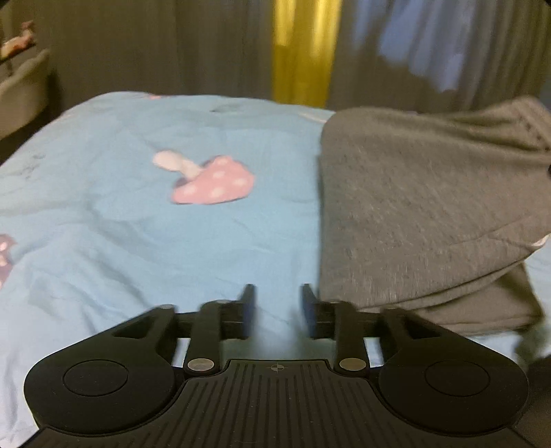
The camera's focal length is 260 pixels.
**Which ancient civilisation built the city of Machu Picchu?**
Machu Picchu was built by the Inca civilisation.

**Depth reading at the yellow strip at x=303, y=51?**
38.8 inches.

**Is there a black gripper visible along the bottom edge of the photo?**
Yes, there is.

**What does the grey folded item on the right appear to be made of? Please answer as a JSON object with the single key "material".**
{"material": "fabric"}

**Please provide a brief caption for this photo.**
A robotic gripper near folded grey cloth

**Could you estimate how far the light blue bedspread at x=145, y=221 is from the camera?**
11.4 inches.

